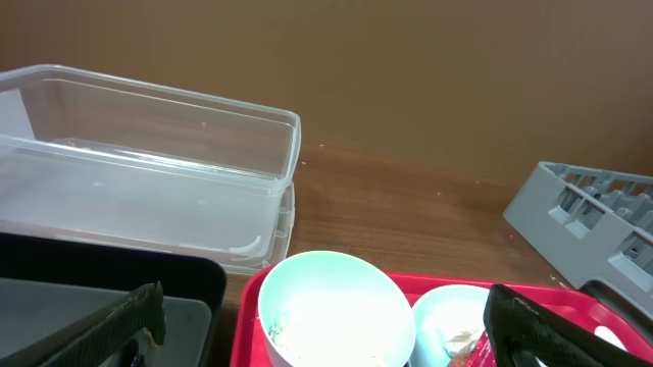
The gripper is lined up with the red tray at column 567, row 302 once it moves 27.7 cm right and 21.5 cm down.
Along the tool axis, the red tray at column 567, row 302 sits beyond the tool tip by 20.8 cm.
